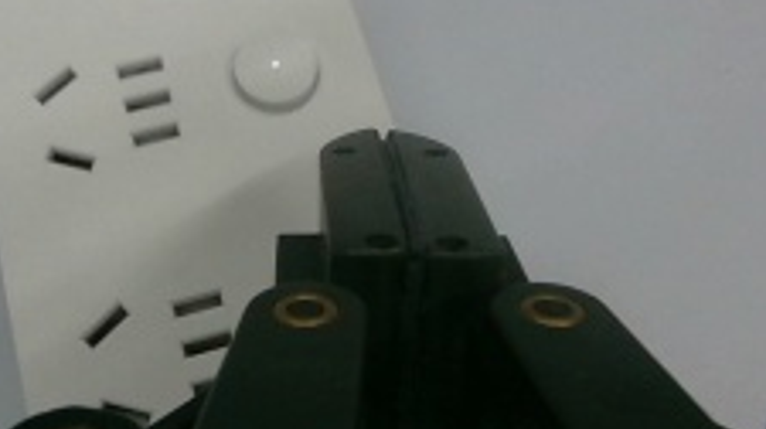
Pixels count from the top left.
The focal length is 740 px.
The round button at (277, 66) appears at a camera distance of 12.5 cm.
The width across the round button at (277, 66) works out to 1.4 cm.
